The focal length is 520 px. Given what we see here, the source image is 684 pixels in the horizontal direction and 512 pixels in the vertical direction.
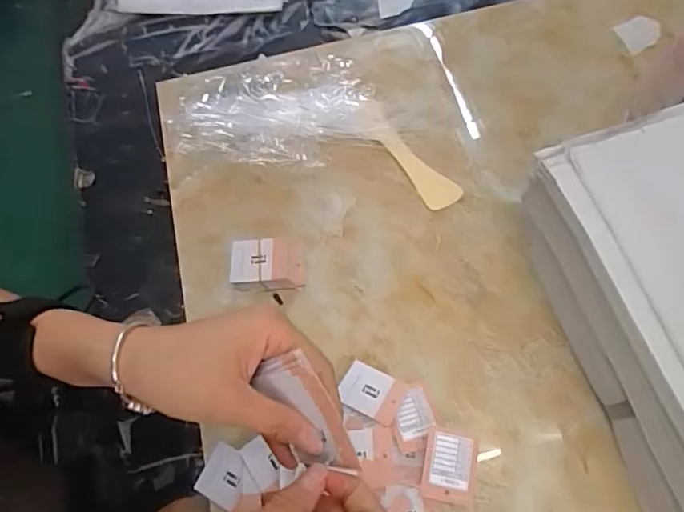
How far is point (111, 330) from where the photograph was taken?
290mm

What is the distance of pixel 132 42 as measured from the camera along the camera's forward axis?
0.62m

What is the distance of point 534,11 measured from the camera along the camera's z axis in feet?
1.90

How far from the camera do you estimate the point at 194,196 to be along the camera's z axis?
0.51m

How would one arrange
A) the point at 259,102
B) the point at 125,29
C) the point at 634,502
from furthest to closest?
1. the point at 125,29
2. the point at 259,102
3. the point at 634,502

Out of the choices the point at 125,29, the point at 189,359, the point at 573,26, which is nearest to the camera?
the point at 189,359

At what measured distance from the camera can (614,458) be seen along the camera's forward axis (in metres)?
0.38

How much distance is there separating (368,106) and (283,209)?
0.14 metres

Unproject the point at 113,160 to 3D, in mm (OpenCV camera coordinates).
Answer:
(-239, -100, 546)

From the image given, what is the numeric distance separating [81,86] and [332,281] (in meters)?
0.38

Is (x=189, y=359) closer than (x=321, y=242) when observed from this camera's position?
Yes

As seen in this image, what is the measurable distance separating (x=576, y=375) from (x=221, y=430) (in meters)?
0.28

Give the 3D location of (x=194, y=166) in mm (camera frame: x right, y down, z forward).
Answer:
(-147, -90, 520)

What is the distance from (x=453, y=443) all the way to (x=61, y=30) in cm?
198.0

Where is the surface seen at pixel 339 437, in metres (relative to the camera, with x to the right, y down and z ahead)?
(-0.001, 0.095, 0.275)

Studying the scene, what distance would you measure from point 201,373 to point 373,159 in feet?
0.97

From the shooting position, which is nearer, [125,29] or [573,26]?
[573,26]

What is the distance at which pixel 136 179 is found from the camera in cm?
53.4

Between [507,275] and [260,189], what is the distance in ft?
0.80

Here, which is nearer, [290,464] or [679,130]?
[290,464]

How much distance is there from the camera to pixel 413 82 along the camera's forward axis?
539 millimetres

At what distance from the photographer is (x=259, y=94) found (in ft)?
1.54

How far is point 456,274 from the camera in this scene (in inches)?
17.85
